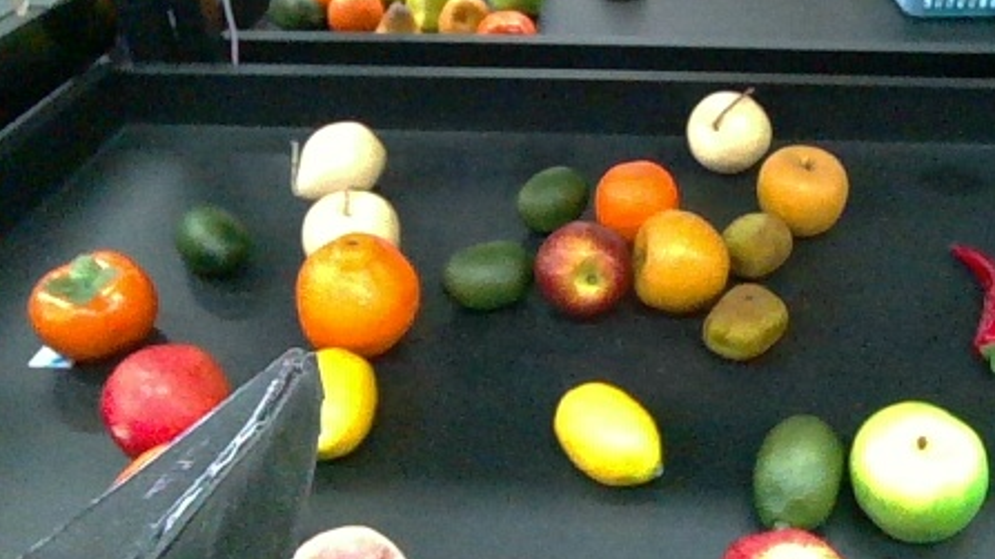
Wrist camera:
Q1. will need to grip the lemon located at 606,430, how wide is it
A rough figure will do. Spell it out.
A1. six centimetres

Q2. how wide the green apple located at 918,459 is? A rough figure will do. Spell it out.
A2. eight centimetres

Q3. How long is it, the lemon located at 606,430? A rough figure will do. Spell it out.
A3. nine centimetres

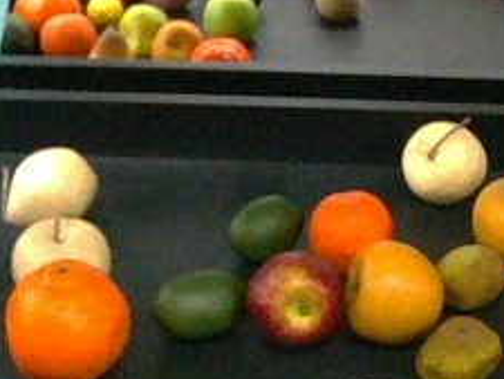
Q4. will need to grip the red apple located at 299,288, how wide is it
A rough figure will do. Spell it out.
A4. eight centimetres

